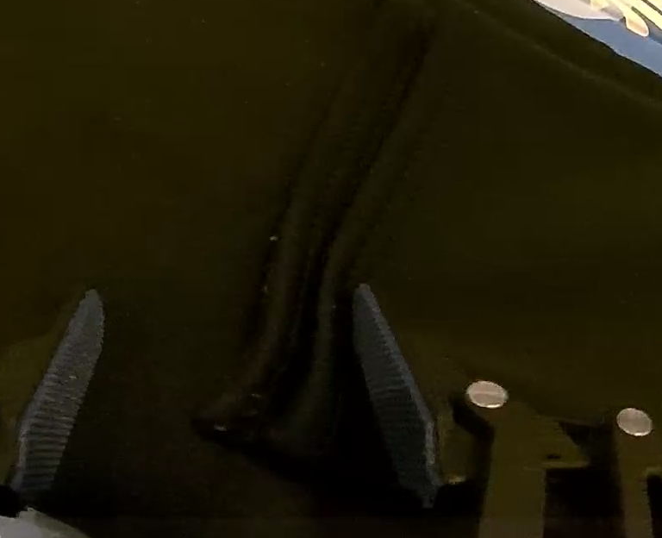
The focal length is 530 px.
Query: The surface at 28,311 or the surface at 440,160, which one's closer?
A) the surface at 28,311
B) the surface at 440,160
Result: A
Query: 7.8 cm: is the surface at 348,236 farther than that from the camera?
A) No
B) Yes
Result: B
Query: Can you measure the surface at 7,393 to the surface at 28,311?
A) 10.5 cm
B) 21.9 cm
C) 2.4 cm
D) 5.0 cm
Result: D
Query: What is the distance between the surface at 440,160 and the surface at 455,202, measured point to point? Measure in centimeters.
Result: 1.2 cm
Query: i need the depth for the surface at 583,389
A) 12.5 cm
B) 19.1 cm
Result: A
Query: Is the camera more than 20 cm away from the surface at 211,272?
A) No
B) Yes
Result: A
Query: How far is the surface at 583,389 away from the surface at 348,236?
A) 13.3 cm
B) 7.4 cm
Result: B
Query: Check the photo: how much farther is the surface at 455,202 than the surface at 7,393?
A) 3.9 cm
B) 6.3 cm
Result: B
